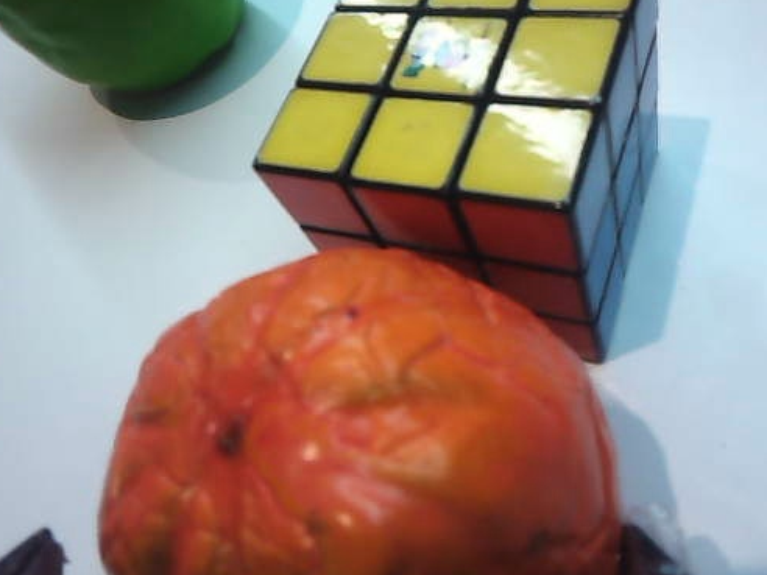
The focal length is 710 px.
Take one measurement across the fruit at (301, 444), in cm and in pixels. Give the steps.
Real size ≈ 6.7 cm
Edges: (116, 444), (610, 444)
Size in pixels = 610 - 116 = 494 px
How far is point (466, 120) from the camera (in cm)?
11.3
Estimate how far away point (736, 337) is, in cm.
14.2
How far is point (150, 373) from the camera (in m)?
0.097
